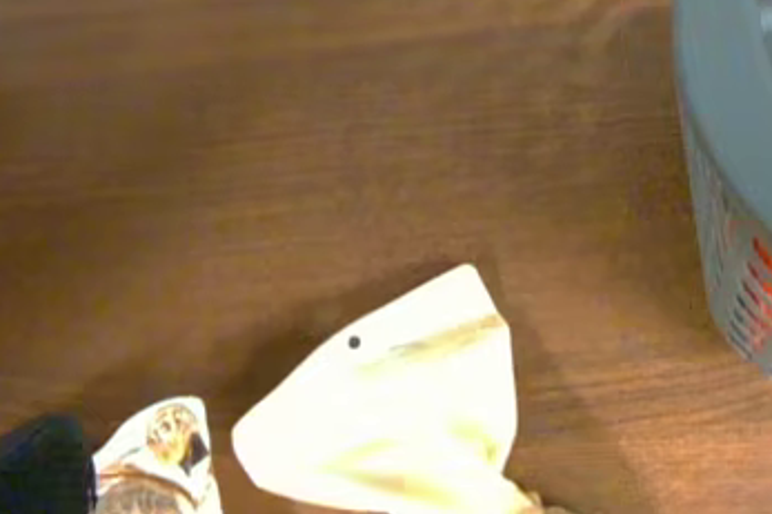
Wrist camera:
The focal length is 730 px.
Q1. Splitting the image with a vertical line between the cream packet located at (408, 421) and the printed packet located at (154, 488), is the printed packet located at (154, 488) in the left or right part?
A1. left

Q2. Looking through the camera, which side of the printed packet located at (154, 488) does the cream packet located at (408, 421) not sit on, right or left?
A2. left

